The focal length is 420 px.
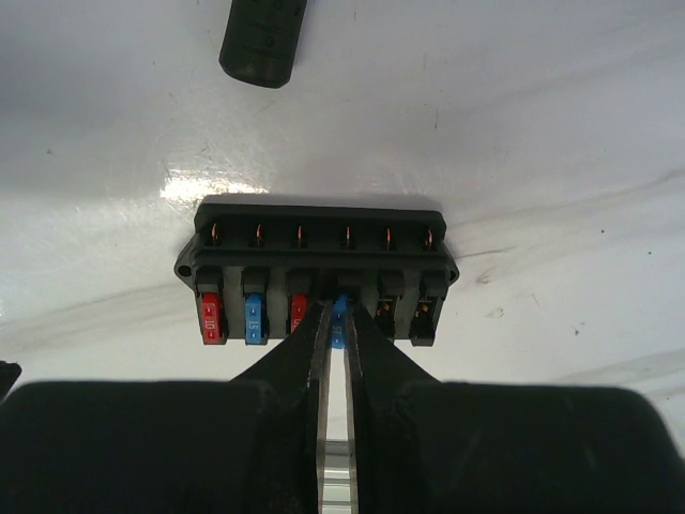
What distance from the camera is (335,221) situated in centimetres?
15.5

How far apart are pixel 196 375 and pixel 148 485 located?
0.198 metres

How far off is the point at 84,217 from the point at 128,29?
7.1 centimetres

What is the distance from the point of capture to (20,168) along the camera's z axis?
5.70 inches

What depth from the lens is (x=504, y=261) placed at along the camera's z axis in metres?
0.184

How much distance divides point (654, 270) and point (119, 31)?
9.16 inches

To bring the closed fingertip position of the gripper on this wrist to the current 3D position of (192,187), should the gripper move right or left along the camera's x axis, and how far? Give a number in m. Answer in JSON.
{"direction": "left", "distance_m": 0.050}

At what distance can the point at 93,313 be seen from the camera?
0.184 meters

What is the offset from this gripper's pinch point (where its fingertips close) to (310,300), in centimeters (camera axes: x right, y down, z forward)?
(-0.7, -0.4, 0.1)

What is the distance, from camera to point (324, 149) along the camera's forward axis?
0.487 ft

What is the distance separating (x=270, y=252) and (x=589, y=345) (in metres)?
0.178

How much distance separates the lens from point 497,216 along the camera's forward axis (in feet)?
0.557

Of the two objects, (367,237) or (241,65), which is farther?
(367,237)

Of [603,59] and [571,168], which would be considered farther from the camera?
[571,168]

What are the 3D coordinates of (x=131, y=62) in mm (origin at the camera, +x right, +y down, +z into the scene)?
(-66, -61, 128)

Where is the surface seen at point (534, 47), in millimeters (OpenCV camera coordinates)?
(61, -68, 134)

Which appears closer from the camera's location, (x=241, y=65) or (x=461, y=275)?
(x=241, y=65)

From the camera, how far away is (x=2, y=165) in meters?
0.144

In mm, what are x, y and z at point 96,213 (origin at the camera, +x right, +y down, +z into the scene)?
(-93, -17, 157)

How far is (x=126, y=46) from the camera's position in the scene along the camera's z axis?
0.125 m

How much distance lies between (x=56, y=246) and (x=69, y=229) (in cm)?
1.1

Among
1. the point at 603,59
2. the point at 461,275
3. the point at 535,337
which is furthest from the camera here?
the point at 535,337

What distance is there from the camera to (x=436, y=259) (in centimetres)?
15.3

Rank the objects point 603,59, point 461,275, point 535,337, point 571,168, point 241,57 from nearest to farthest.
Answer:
point 241,57 → point 603,59 → point 571,168 → point 461,275 → point 535,337

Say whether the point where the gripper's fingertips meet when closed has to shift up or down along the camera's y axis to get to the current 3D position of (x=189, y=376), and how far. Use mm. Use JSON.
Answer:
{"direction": "down", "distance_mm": 41}

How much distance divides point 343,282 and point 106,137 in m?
0.094

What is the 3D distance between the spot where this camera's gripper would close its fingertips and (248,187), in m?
0.054
